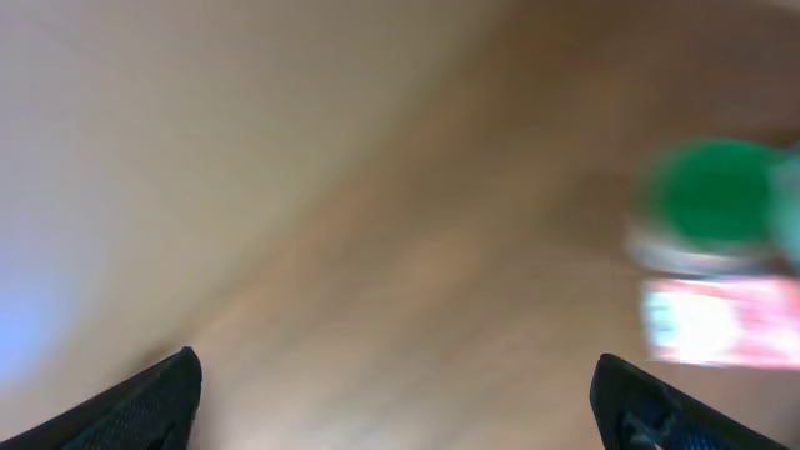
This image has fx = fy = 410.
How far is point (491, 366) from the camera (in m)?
0.326
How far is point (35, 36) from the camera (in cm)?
24.5
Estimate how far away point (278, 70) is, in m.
0.347
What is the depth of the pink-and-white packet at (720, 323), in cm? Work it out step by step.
Physical size ≈ 5.9 cm
Edge pixels: (720, 279), (720, 366)
Apparent size = 366 - 279 = 87 px
Distance from the camera = focal length * physical size / apparent size = 410 * 5.9 / 87 = 27.8 cm
